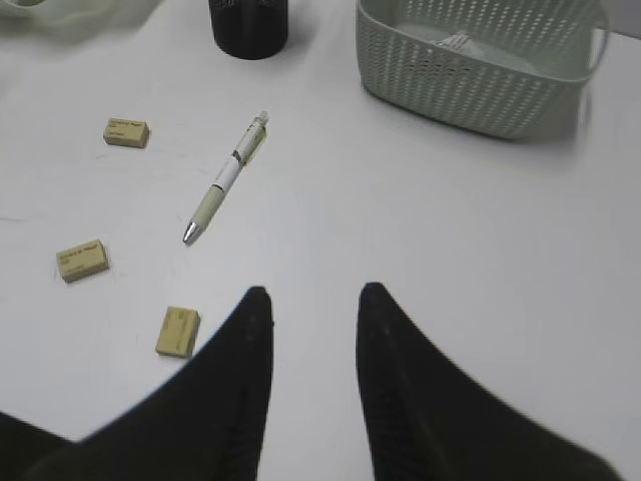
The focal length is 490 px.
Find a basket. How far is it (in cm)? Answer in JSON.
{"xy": [470, 70], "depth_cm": 38.4}
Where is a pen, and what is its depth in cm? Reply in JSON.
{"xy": [224, 178], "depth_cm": 39.4}
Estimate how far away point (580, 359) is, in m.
0.348
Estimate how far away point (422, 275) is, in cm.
37.2
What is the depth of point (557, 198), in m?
0.416
